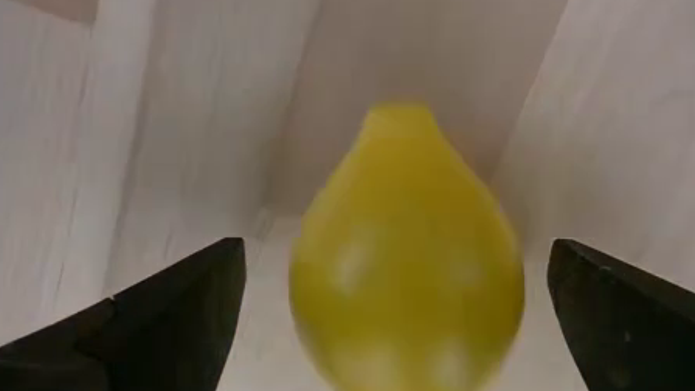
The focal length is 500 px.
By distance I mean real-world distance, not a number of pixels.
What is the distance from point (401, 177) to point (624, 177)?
0.179ft

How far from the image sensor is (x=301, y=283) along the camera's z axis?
0.091 meters

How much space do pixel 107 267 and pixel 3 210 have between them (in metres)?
0.028

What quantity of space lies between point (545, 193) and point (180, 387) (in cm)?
8.1

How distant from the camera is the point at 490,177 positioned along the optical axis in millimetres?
109

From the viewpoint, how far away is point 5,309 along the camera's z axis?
127 millimetres

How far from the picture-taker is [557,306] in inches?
4.06

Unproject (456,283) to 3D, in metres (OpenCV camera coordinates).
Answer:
(0.018, 0.014, 0.082)

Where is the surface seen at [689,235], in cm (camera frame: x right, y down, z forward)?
(7.5, 0.9, 10.9)

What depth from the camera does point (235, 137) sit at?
111 mm

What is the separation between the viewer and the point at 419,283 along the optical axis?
0.082 meters

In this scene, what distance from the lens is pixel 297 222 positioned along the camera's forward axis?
0.377ft

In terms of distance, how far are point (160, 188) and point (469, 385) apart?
7.8 centimetres

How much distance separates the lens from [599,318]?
3.45 inches

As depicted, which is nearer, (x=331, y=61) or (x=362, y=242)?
(x=362, y=242)

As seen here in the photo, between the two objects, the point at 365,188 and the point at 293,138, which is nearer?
the point at 365,188

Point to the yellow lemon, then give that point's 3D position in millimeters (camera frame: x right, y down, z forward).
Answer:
(407, 270), at (10, 12, 82)
